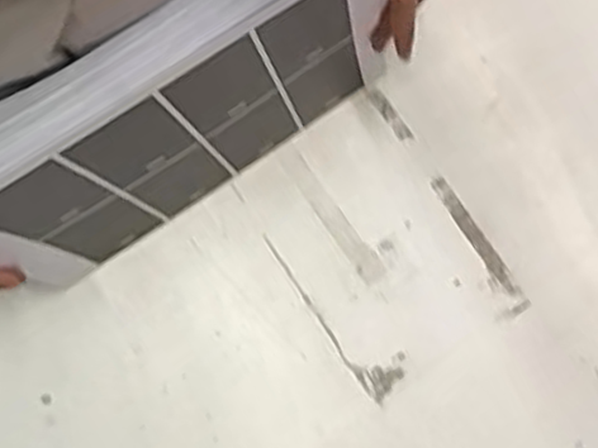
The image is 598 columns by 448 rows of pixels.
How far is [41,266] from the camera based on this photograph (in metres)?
0.64

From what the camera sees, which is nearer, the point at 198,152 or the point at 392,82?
the point at 198,152

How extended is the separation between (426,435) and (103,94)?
0.38 meters

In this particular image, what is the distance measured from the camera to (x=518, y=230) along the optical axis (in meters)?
0.69

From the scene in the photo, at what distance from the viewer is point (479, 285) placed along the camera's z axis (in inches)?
27.06

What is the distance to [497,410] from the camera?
0.68 m

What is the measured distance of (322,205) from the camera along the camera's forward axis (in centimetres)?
70.6

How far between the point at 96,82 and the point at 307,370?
0.32m

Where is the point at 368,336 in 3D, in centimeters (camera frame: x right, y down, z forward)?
(5.8, 9.1, 69.3)

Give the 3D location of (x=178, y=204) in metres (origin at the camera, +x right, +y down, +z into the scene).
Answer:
(-0.096, -0.018, 0.691)

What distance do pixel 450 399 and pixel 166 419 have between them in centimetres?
22.9

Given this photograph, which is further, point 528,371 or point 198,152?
point 528,371

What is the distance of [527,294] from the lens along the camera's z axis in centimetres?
68.2

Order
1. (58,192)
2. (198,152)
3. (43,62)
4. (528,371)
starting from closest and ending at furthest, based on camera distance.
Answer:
(43,62), (58,192), (198,152), (528,371)

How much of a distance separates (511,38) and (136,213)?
1.157ft

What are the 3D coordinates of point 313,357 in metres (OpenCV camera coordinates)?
(0.014, 0.107, 0.694)

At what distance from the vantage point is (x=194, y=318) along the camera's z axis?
70.7 centimetres

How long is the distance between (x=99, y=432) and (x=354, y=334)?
0.21m

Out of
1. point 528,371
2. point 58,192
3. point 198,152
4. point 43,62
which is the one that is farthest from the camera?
point 528,371

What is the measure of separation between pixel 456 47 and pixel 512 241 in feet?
0.58

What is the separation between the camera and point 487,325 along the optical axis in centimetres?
68.3

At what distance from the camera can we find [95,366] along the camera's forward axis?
71.0 cm

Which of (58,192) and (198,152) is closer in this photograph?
(58,192)
